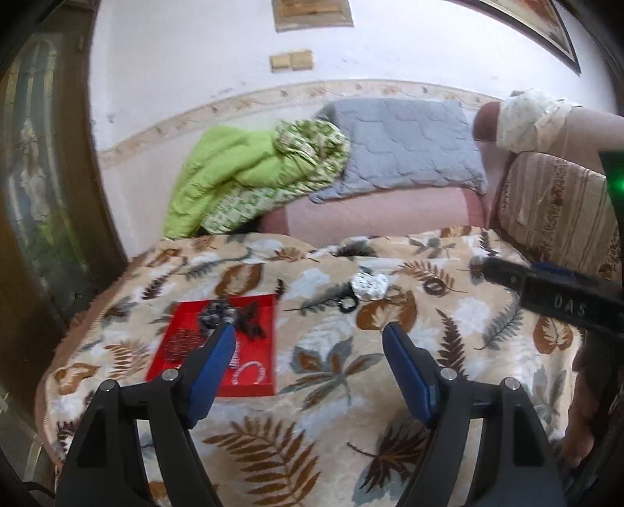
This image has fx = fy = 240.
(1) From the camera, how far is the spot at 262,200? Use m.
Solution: I'd estimate 0.744 meters.
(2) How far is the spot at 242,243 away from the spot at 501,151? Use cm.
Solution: Just about 101.1 centimeters.
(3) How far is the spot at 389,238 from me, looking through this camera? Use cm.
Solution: Roughly 71.2 centimeters.
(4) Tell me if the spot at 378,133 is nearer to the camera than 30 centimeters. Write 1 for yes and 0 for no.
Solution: 0
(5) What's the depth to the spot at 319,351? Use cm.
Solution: The camera is 41.4 centimeters from the spot at 319,351.
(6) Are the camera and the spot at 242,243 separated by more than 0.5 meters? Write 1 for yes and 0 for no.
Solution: 1
